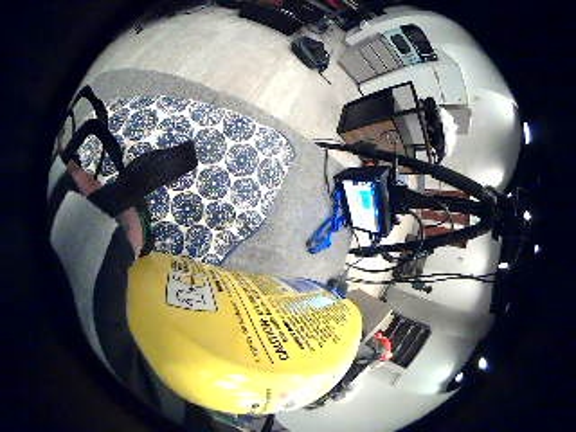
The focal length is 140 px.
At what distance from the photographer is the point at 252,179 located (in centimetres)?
16.7

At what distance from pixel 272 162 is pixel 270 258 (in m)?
0.153

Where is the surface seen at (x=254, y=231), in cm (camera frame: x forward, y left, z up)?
(19.3, 5.5, -3.4)

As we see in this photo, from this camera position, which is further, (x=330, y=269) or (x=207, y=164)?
(x=330, y=269)

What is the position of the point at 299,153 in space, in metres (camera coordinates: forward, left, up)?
(0.227, -0.013, 0.094)

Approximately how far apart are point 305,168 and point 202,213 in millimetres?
178

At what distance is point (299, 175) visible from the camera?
23.3 centimetres

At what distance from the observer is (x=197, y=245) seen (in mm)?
143

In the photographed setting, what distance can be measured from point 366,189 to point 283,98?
35.16 inches

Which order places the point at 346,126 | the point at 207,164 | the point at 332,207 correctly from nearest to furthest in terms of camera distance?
the point at 207,164
the point at 332,207
the point at 346,126

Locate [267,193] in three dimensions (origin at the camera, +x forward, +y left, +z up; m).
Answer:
(0.181, 0.034, 0.019)

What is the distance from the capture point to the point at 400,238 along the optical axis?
252.5 centimetres

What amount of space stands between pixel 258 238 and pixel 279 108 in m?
0.869

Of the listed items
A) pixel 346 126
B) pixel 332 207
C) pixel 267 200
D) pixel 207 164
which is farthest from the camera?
pixel 346 126

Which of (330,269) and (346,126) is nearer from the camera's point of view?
(330,269)

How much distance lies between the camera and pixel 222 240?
169 millimetres

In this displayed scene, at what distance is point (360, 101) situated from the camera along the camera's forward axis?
3.203 ft

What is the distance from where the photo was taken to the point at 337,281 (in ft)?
0.985

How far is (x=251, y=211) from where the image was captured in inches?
6.96

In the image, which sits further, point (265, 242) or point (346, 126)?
point (346, 126)

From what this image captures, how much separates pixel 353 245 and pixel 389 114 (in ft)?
4.346

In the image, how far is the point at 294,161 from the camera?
0.732 feet

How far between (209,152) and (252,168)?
0.055 metres
